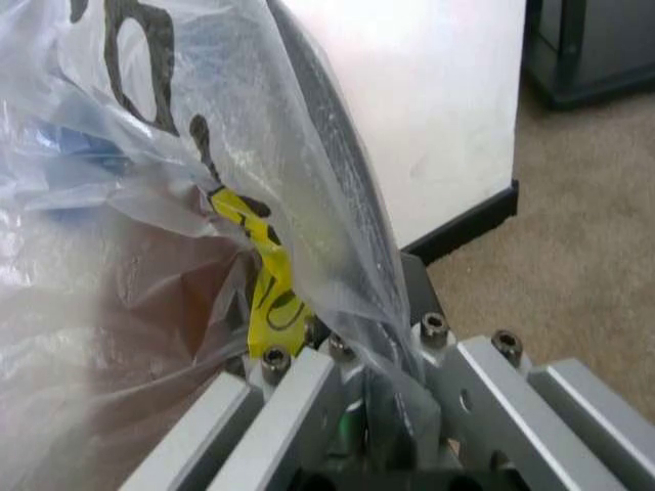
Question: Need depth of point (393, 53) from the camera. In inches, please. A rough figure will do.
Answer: 16

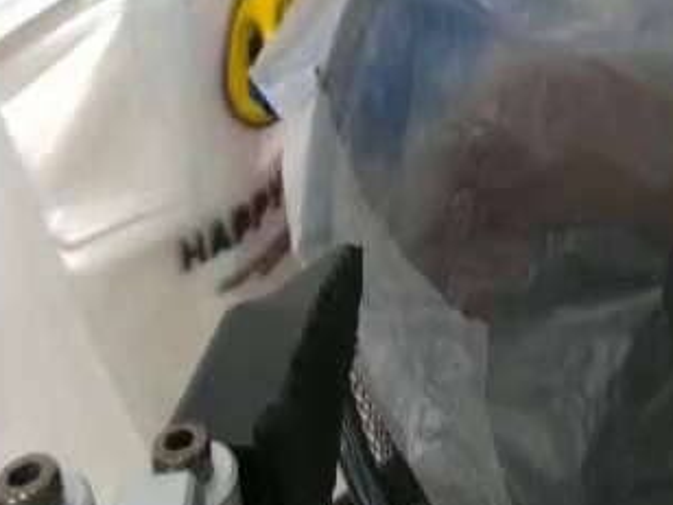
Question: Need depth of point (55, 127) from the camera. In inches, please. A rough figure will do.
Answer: 15

